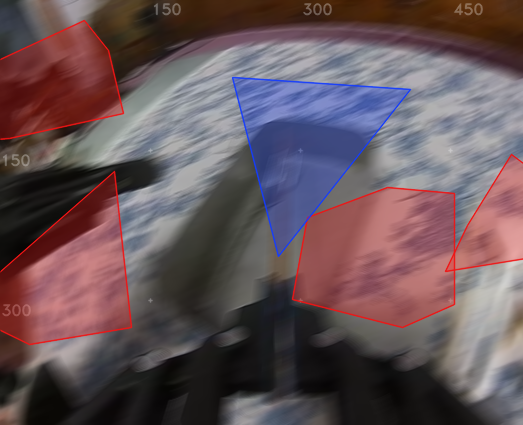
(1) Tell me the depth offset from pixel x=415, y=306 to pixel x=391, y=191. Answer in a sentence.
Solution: Pixel x=391, y=191 is farther from the camera than pixel x=415, y=306 by 2.7 in.
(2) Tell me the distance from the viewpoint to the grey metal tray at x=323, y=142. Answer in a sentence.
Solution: From where the picture was taken, the grey metal tray at x=323, y=142 is about 10.3 in away.
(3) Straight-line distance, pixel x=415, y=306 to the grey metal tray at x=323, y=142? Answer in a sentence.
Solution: From pixel x=415, y=306 to the grey metal tray at x=323, y=142 it is 7.1 in.
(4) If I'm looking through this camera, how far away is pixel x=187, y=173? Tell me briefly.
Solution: In camera coordinates, pixel x=187, y=173 has a depth of 13.6 in.
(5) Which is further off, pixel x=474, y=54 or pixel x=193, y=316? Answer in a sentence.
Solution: Between pixel x=474, y=54 and pixel x=193, y=316, the one lying at greater depth is pixel x=474, y=54.
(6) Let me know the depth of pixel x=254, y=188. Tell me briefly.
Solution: In camera coordinates, pixel x=254, y=188 has a depth of 11.2 in.
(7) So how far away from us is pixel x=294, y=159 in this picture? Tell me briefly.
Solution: The z-distance from the camera to pixel x=294, y=159 is 11.5 in.
